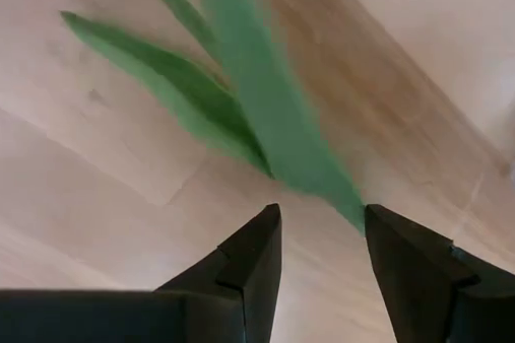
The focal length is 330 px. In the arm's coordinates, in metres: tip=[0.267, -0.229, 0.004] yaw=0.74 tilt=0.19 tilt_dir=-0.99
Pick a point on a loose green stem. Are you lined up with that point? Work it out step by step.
Loose green stem: at (266, 110)
Where the gripper would land: (318, 195)
Error right in the picture ≈ -0.018 m
Error up in the picture ≈ 0.034 m
Picture right, in the arm's axes = (cos(yaw), sin(yaw)) = (cos(0.74), sin(0.74)) = (0.738, 0.674)
Picture up, in the arm's axes = (-sin(yaw), cos(yaw)) = (-0.674, 0.738)
Move = error right · picture right + error up · picture up = -0.018 · (0.738, 0.674) + 0.034 · (-0.674, 0.738) = (-0.036, 0.013) m
Target = tip + move = (0.267, -0.229) + (-0.036, 0.013) = (0.231, -0.216) m
Distance to move = √((-0.036)² + 0.013²) = 0.038 m
Lined up (within 0.02 m)? 0.038 ≥ 0.02, so no
